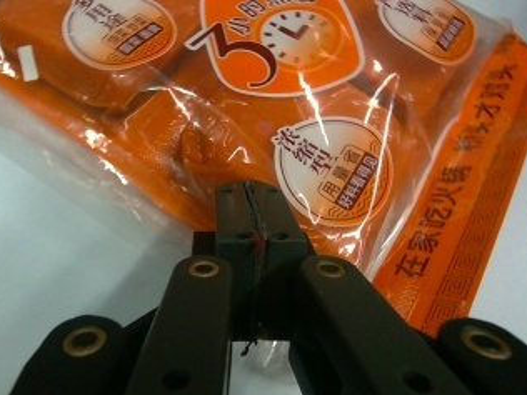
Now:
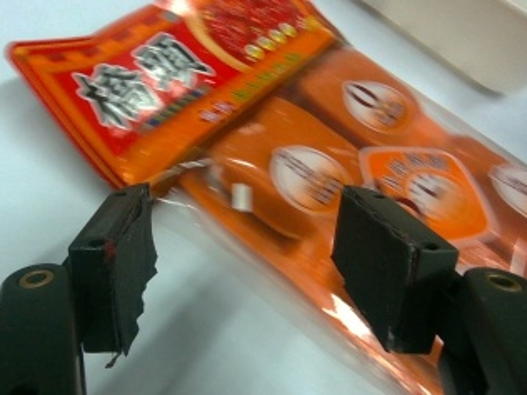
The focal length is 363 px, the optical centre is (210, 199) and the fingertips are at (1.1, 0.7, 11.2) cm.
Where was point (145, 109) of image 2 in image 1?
out of view
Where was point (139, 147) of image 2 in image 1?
out of view
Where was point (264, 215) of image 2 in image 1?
[57, 81]
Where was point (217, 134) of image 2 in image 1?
out of view
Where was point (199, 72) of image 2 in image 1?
out of view
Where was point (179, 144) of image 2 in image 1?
out of view
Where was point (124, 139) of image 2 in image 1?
out of view
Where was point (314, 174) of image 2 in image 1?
[122, 20]
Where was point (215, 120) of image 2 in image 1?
out of view
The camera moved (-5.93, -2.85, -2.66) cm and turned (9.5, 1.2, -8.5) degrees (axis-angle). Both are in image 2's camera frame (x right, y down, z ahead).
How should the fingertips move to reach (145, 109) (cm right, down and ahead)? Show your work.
Match in image 1: out of view, so can't triangulate
Depth by eye ~ 16.3 cm
Right of the camera = (x - centre x) * depth / focal length = (145 - 210) * 16.3 / 363 = -2.9 cm
Down from the camera = (y - centre y) * depth / focal length = (109 - 199) * 16.3 / 363 = -4.0 cm
Offset = (right, down, depth) - fingertips = (-2.9, -4.0, 16.3) - (1.1, 0.7, 11.2) = (-4.0, -4.7, 5.1) cm
If I closed now, would that point be between the fingertips? no
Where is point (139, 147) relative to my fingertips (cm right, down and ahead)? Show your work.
Match in image 1: out of view, so can't triangulate
Depth by eye ~ 15.3 cm
Right of the camera = (x - centre x) * depth / focal length = (139 - 210) * 15.3 / 363 = -3.0 cm
Down from the camera = (y - centre y) * depth / focal length = (147 - 199) * 15.3 / 363 = -2.2 cm
Offset = (right, down, depth) - fingertips = (-3.0, -2.2, 15.3) - (1.1, 0.7, 11.2) = (-4.1, -2.9, 4.1) cm
If I closed now, would that point be between the fingertips? no
